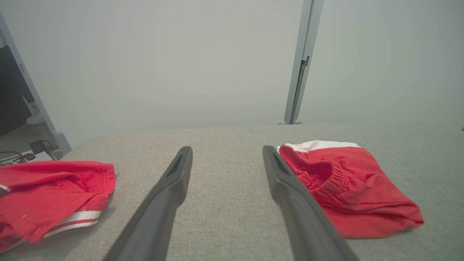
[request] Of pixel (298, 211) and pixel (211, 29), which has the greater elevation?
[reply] Pixel (211, 29) is higher.
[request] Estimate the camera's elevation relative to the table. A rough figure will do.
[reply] It's 20 cm up.
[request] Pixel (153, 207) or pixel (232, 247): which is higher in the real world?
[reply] Pixel (153, 207) is higher.
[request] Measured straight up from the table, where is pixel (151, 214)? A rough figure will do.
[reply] It's 14 cm up.
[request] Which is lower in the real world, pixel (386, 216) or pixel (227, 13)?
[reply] Pixel (386, 216) is lower.
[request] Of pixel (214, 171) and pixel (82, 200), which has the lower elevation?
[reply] It's pixel (214, 171).
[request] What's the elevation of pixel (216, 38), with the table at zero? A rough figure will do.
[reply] Its height is 20 cm.
